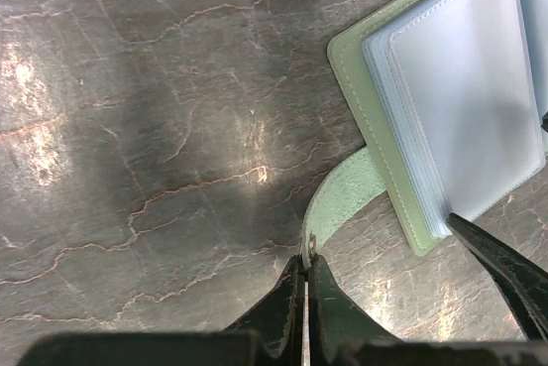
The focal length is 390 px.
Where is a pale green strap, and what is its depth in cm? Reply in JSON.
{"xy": [353, 183], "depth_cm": 15.4}
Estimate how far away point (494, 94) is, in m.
0.157
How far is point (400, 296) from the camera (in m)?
0.192
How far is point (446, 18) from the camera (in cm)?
13.7
